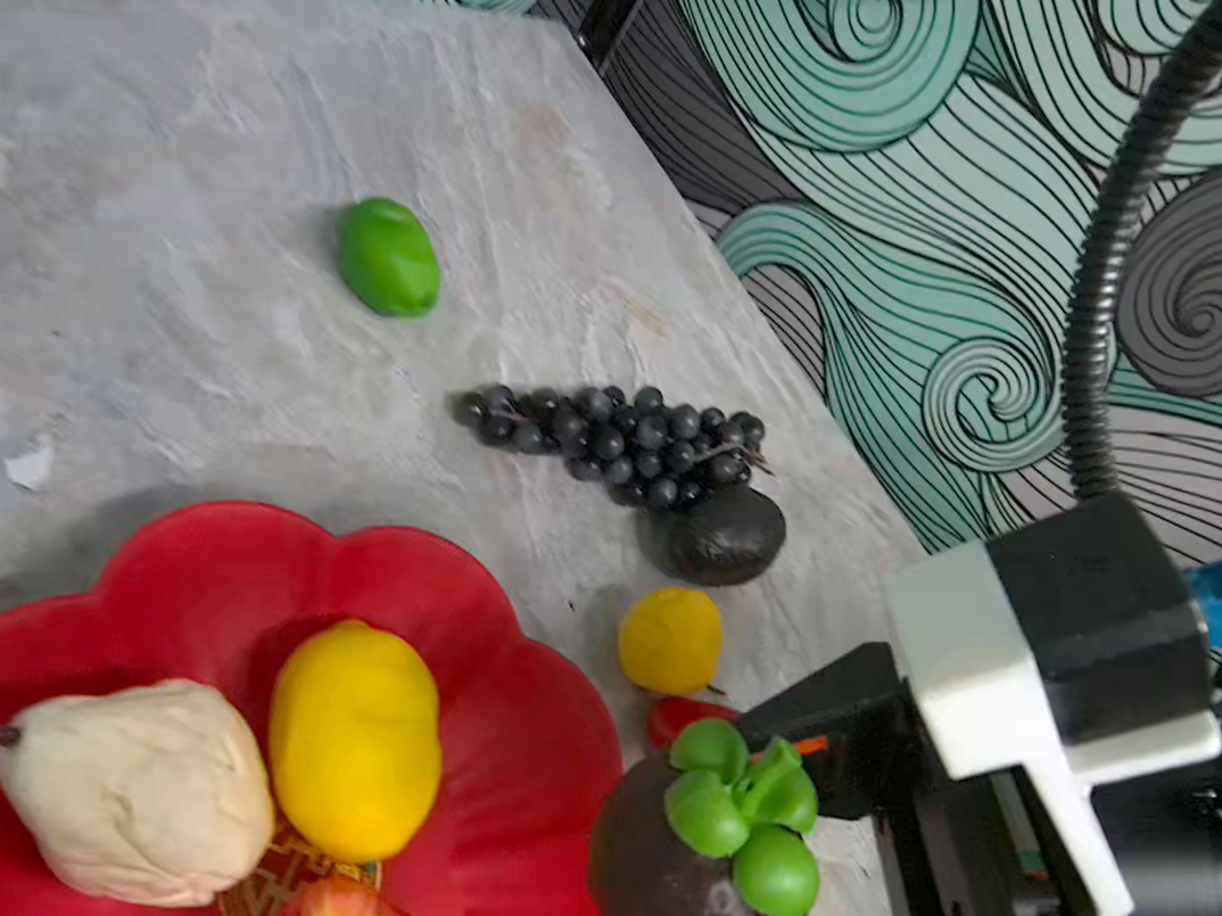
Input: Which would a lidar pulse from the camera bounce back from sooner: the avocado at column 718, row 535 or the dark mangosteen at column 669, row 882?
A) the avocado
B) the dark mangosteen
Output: B)
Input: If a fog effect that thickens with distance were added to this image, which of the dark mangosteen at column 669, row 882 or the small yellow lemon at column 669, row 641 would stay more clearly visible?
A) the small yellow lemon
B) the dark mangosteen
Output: B)
